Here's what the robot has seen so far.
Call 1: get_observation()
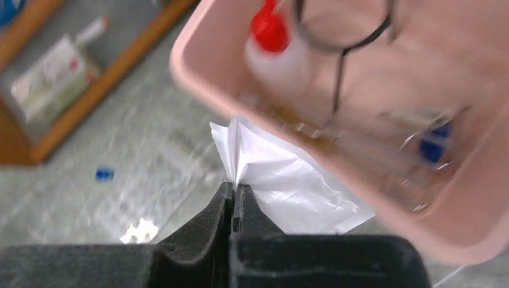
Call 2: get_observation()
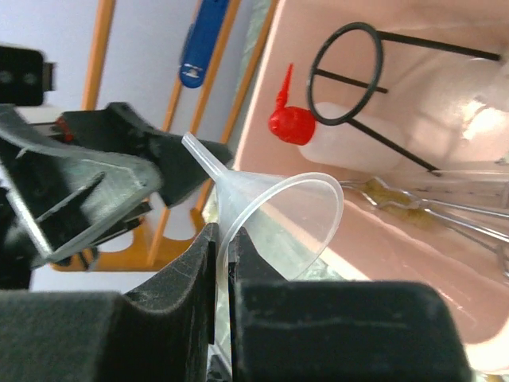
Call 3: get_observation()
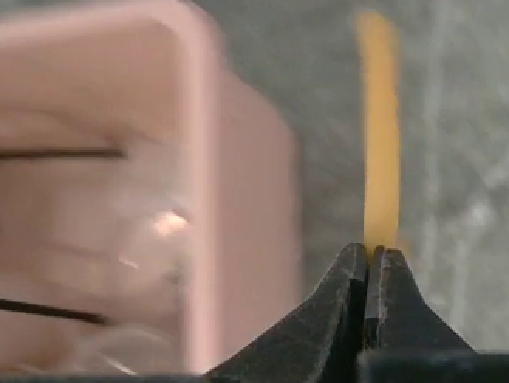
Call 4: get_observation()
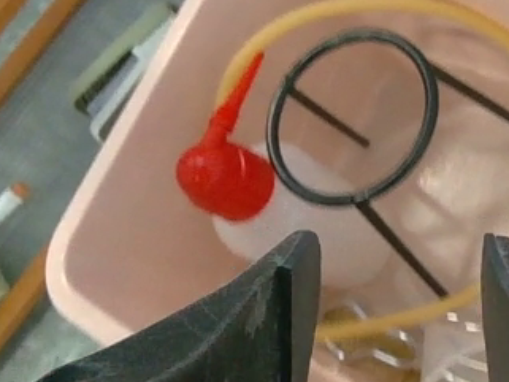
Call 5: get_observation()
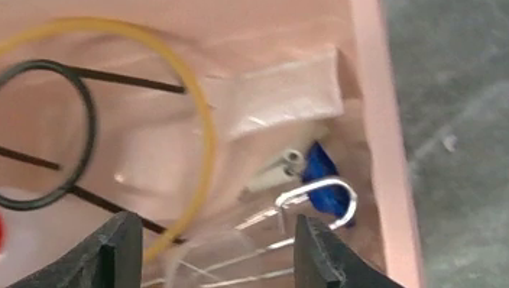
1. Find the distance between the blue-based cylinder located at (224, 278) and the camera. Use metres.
0.379
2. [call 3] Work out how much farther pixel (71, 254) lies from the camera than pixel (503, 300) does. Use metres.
0.126
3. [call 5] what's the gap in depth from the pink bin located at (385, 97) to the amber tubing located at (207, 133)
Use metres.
0.138
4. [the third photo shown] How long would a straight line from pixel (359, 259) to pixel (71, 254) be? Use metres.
0.365
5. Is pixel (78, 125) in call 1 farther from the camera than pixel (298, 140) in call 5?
Yes
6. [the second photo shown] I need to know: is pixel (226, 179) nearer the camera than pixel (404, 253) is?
Yes
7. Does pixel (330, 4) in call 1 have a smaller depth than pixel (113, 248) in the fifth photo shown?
No
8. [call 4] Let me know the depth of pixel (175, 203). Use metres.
0.364
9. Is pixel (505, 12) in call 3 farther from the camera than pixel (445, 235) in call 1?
Yes
